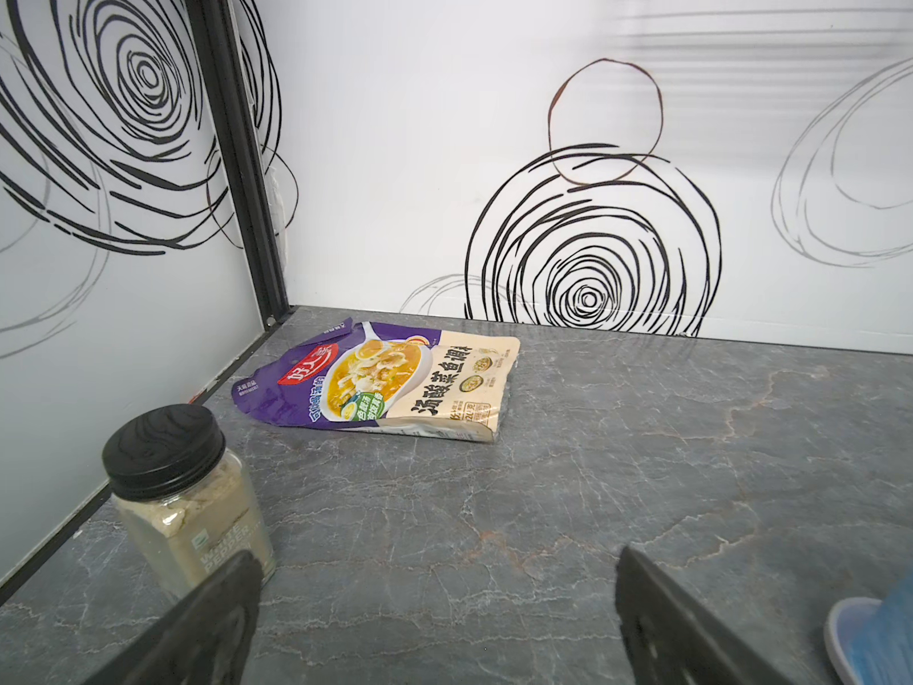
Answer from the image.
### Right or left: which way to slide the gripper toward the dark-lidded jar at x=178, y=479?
Left

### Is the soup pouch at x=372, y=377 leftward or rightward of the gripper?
Left

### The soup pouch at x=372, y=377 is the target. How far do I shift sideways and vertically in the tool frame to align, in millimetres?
61 millimetres left, then 94 millimetres down

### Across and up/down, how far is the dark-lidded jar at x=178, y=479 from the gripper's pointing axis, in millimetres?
106 millimetres left, then 28 millimetres down

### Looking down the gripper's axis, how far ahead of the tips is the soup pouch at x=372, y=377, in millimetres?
238 millimetres

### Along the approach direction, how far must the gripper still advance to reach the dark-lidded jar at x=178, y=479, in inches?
2.1 inches

